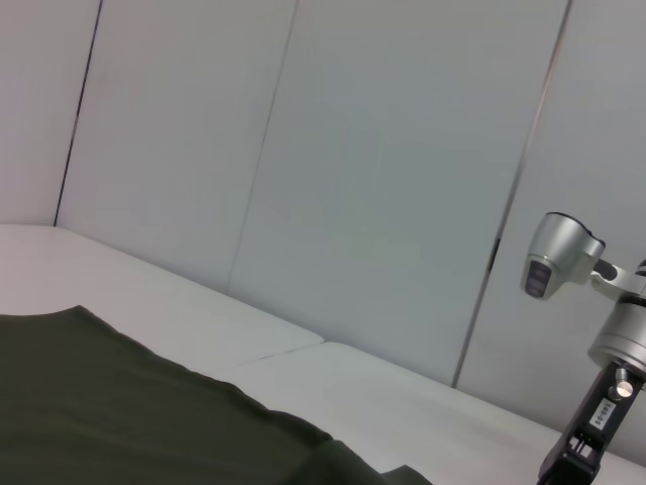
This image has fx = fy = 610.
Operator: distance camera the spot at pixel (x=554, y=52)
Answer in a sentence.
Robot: Its depth is about 77.6 centimeters.
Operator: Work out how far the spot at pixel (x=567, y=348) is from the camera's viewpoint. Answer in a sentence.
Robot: It's about 76.8 centimeters away.
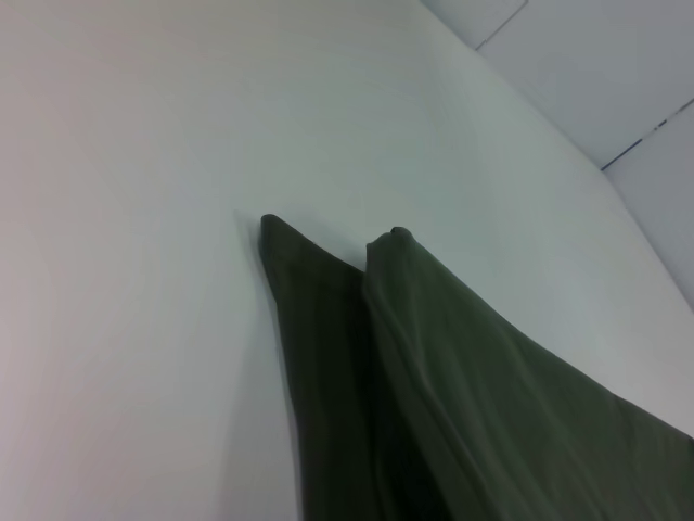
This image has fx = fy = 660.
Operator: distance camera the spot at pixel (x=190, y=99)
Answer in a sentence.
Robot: Its depth is about 32.2 centimeters.
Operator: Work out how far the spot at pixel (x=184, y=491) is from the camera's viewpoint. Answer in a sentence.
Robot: It's about 18.5 centimeters away.
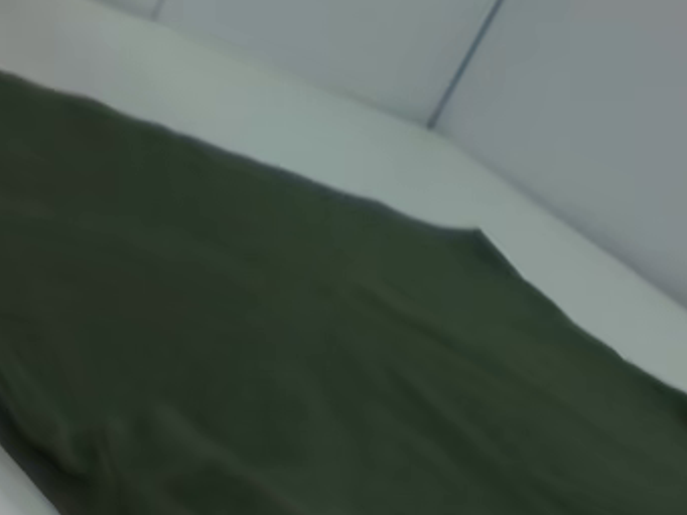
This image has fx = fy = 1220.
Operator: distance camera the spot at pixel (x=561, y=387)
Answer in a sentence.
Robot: Its depth is about 67.2 centimeters.
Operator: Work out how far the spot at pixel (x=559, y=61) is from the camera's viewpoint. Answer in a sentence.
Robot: It's about 132.6 centimeters away.
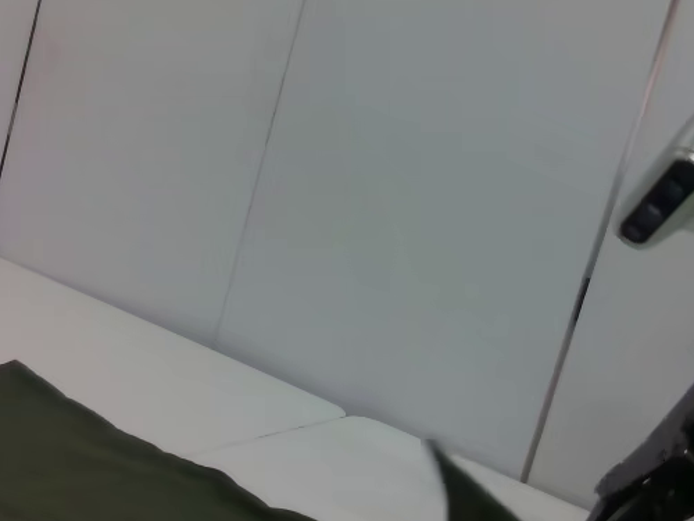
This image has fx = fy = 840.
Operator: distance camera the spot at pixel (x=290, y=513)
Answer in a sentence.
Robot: Its depth is about 55.3 centimeters.
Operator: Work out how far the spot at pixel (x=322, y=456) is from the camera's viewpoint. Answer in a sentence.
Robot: It's about 72.1 centimeters away.
